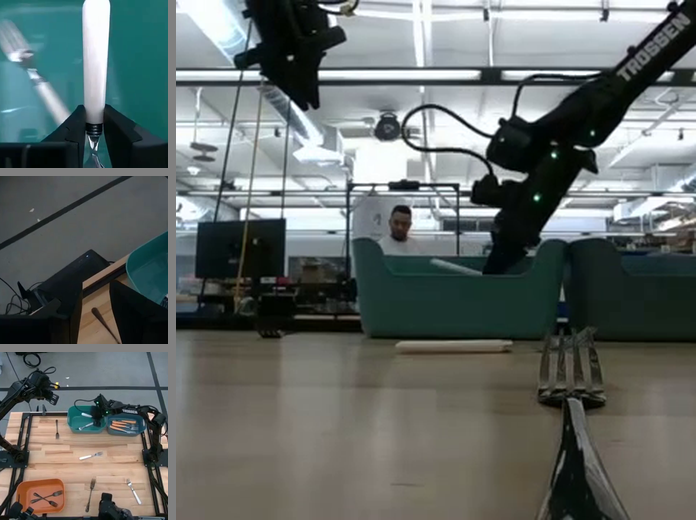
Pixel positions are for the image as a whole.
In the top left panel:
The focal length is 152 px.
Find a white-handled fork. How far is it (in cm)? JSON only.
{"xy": [96, 55], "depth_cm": 8.4}
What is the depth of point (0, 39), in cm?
19.1
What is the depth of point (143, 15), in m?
0.141
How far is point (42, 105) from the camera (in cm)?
17.8
